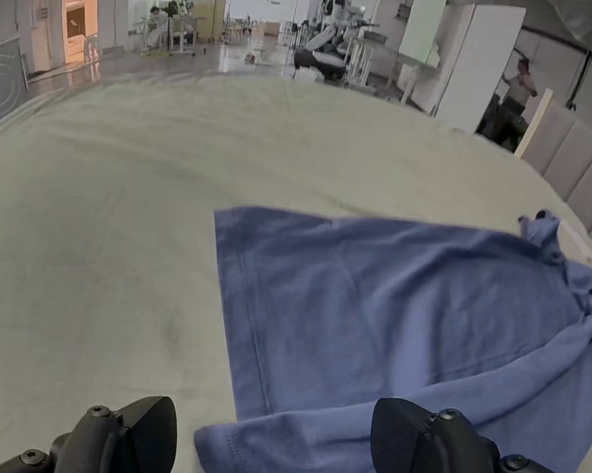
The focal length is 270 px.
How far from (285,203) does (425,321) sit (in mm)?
154

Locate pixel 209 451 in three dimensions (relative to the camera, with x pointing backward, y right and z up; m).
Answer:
(-0.092, -0.039, -0.098)

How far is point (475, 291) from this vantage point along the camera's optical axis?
219 mm

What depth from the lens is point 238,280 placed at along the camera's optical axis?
0.557ft

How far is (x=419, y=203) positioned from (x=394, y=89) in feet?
15.906

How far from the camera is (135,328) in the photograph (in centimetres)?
13.1

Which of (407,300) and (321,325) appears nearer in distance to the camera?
(321,325)

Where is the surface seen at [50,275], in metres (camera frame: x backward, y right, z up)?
(-0.139, -0.177, -0.020)

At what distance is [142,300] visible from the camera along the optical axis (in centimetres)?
14.5

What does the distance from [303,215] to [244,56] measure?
499.8 centimetres

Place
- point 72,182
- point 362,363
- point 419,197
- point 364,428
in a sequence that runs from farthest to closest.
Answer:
1. point 419,197
2. point 72,182
3. point 362,363
4. point 364,428

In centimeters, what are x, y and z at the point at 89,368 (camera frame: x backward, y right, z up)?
(-10.6, -11.5, -6.9)

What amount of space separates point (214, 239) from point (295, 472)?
0.161 metres

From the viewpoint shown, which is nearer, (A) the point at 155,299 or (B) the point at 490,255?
(A) the point at 155,299

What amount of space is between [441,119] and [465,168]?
3.066m

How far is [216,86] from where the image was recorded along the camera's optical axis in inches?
20.55

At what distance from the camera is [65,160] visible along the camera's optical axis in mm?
246

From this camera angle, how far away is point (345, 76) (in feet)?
11.429

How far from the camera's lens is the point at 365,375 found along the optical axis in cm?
14.0

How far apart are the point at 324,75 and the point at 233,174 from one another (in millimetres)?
3654

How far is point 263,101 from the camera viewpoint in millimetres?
473

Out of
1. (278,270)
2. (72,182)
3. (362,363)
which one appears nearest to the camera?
(362,363)

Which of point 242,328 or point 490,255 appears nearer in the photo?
point 242,328
